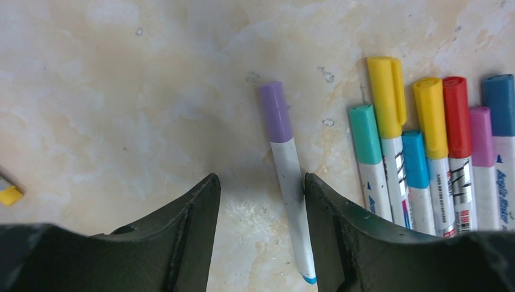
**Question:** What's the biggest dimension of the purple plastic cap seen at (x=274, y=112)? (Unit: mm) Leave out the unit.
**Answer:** 31

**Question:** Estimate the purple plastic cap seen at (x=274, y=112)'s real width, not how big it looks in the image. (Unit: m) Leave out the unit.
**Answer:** 0.013

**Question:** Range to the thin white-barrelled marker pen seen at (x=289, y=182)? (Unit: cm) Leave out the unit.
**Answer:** 14.6

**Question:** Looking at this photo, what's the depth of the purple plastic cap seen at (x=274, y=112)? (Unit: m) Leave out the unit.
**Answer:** 0.134

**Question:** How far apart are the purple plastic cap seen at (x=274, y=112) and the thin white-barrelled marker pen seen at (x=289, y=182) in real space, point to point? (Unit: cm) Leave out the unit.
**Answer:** 4.1

